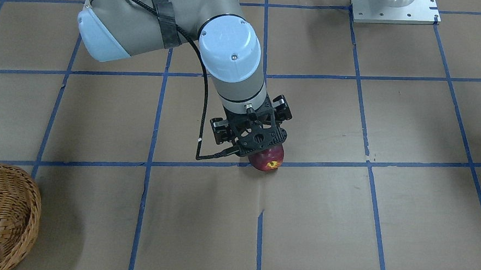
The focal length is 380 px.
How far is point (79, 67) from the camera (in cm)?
95.4
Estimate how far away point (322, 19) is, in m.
1.08
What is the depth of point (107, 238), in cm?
76.1
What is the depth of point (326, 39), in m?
1.04
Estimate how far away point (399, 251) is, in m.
0.77
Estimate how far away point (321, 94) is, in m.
0.95
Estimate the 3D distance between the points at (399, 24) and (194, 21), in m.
0.71
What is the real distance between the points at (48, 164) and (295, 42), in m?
0.65
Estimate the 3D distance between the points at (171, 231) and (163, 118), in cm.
26.5
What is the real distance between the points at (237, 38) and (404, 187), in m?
0.54
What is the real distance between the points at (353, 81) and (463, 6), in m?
0.44
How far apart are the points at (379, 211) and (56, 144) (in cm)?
72.9
